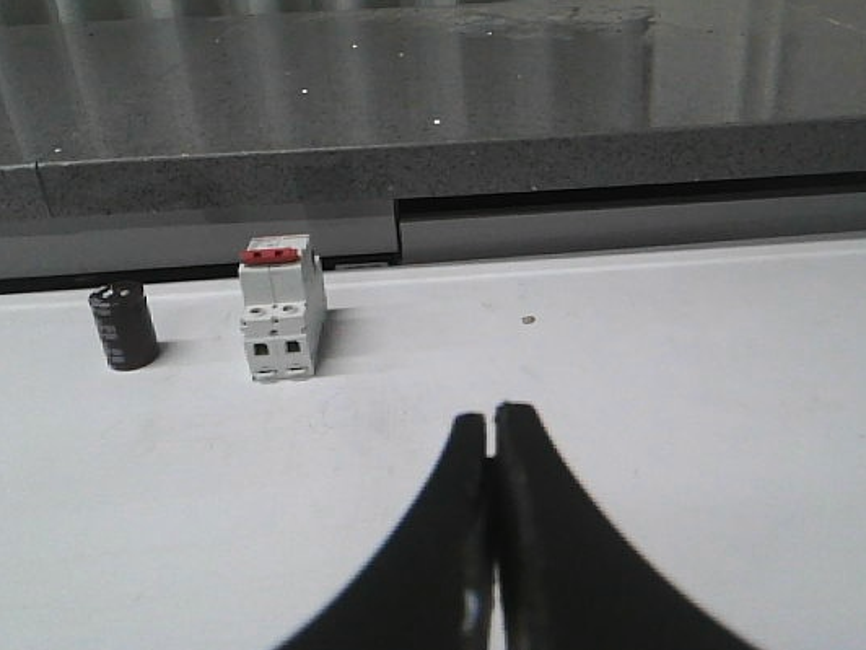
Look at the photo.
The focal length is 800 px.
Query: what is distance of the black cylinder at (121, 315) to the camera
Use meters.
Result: 0.470 m
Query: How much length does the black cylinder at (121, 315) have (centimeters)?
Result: 5.2 cm
